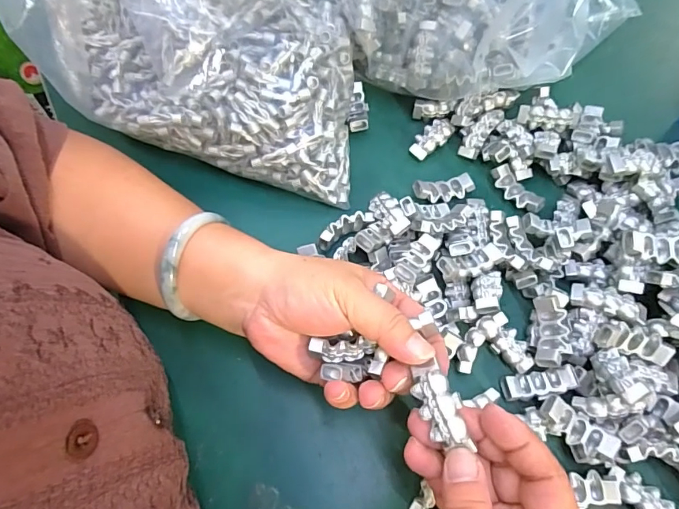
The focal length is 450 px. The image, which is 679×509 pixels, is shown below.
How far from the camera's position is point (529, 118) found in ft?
1.214

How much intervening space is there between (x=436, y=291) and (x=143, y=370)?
194 mm

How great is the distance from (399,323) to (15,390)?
0.538 feet

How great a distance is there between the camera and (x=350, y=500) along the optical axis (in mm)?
281

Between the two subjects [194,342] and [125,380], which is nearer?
[125,380]

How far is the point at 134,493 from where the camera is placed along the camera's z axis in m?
0.187

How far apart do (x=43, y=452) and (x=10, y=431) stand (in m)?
0.016

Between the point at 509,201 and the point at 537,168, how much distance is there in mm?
41

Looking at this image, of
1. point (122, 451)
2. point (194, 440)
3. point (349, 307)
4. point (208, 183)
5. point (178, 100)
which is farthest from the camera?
point (208, 183)

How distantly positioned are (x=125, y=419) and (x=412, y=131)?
0.306 meters

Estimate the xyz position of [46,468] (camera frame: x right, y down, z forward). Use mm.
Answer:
(-110, 81, 169)

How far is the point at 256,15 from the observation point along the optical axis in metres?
0.314

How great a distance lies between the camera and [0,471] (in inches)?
6.15

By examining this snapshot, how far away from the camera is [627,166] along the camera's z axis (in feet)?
1.058

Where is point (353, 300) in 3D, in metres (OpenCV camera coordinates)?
(0.007, 0.024, 0.231)

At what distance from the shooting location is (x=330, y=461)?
11.33 inches

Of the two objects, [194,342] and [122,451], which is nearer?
[122,451]

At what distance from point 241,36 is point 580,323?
1.023 ft

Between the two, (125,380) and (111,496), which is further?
(125,380)

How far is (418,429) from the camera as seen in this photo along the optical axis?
0.741 feet

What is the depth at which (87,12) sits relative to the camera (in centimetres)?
36.4

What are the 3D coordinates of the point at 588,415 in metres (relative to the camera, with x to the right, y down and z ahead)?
(0.157, 0.102, 0.284)

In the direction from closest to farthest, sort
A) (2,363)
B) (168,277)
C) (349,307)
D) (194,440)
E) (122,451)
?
(2,363) → (122,451) → (349,307) → (168,277) → (194,440)
